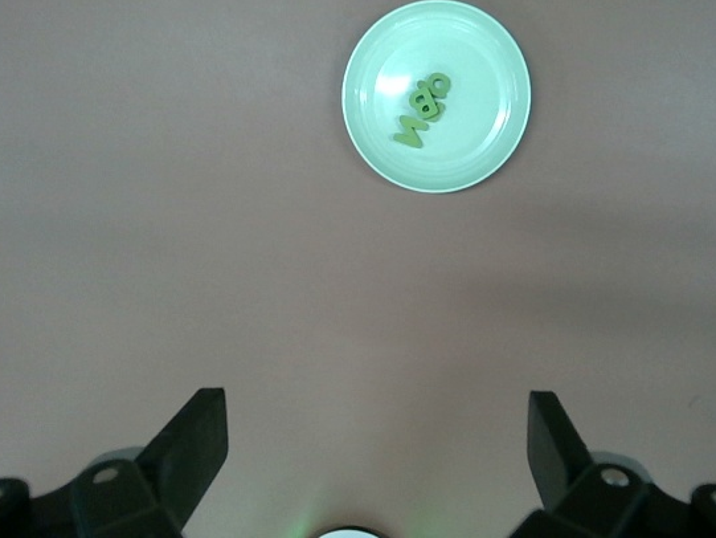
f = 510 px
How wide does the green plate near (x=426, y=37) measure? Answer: 19.9 centimeters wide.
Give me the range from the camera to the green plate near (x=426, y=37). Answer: The green plate near (x=426, y=37) sits about 54.9 centimeters away.
